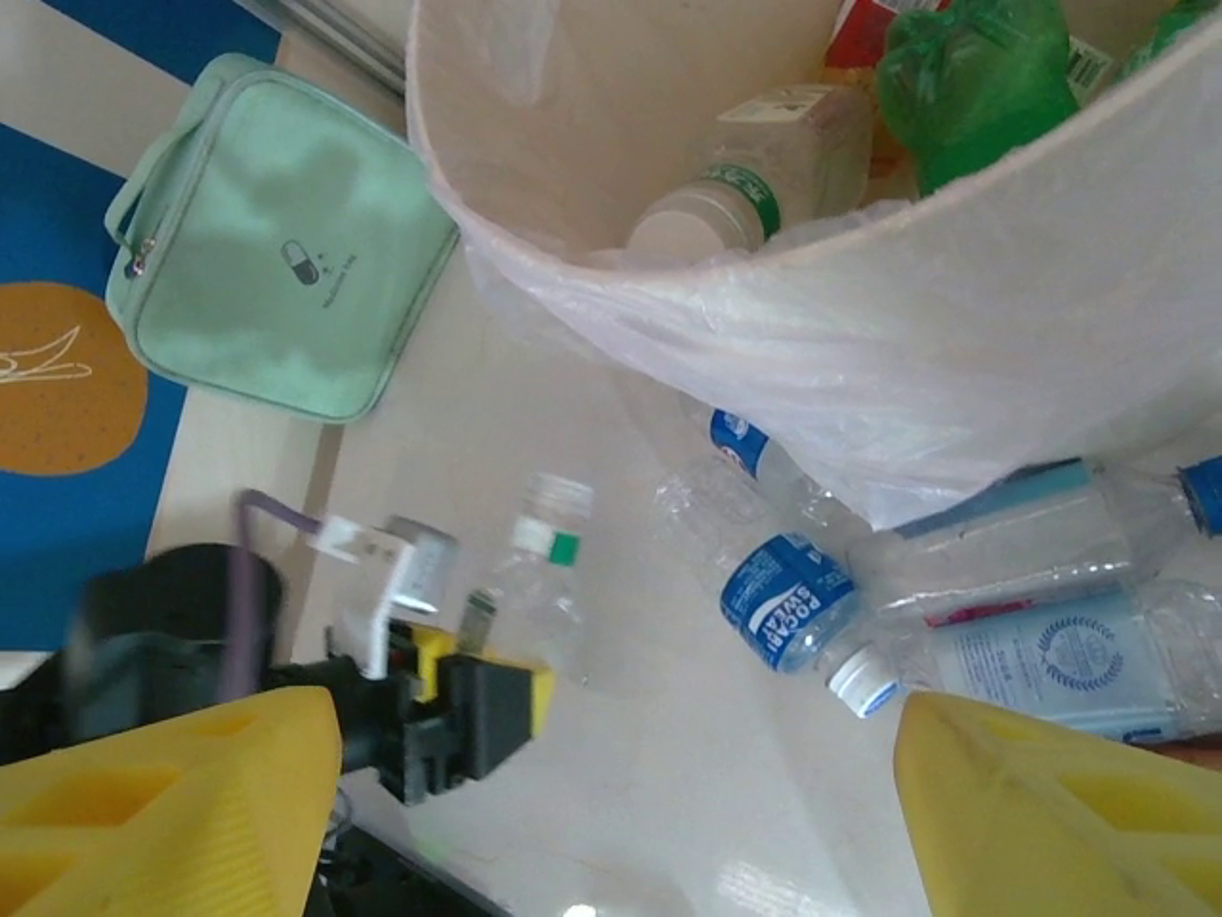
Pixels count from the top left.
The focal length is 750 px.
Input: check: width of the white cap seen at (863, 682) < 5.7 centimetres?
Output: yes
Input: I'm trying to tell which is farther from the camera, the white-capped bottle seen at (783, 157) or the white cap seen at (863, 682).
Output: white cap
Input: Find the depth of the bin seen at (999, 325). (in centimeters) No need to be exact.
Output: 14
